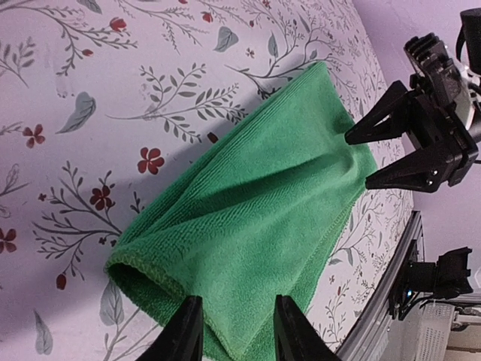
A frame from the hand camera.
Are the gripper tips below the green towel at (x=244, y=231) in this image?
yes

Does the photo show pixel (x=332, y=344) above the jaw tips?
no

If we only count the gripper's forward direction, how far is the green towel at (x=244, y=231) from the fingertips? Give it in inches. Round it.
2

